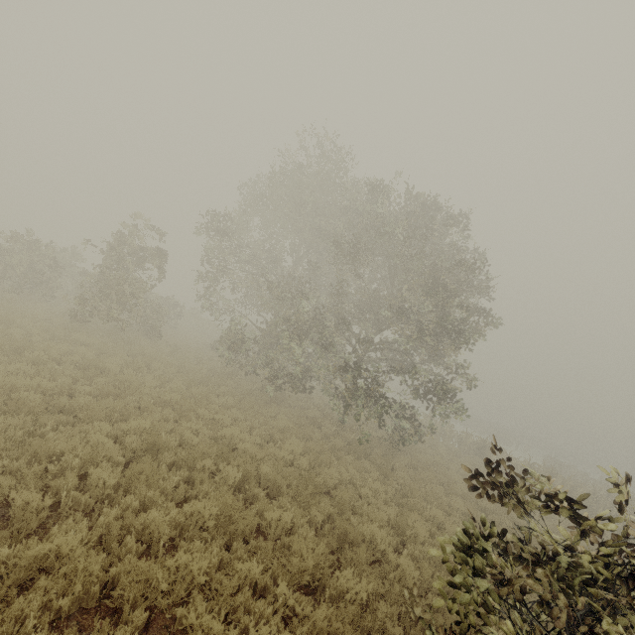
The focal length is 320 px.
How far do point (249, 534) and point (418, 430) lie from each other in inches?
420

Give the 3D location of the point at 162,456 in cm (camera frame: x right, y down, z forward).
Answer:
(-365, 327, 746)

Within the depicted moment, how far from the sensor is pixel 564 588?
3594 mm

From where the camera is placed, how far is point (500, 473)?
14.7ft

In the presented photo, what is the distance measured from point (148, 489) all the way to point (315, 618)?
373 centimetres

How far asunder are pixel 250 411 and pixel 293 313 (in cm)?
552

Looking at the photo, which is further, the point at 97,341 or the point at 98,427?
the point at 97,341

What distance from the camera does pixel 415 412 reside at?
607 inches

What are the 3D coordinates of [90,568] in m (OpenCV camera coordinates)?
(-2.74, 3.03, 3.84)

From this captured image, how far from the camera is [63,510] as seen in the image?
5180mm

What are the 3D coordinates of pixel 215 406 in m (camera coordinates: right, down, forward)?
(-3.70, 3.23, 11.54)

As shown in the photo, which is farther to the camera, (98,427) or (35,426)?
(98,427)

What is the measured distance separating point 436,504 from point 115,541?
9.68 meters

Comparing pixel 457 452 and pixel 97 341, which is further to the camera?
pixel 457 452

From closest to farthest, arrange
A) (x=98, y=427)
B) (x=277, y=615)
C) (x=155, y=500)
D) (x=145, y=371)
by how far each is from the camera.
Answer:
(x=277, y=615) → (x=155, y=500) → (x=98, y=427) → (x=145, y=371)

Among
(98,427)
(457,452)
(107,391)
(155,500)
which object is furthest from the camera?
(457,452)

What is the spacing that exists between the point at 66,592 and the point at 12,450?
321 centimetres

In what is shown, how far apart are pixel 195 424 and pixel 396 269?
11.3 meters

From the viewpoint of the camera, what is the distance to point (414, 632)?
5.29 meters

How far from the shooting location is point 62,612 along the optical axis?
3.64 meters

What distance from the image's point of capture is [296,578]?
5.37 m

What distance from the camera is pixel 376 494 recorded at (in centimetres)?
984

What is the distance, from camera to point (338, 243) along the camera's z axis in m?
14.4
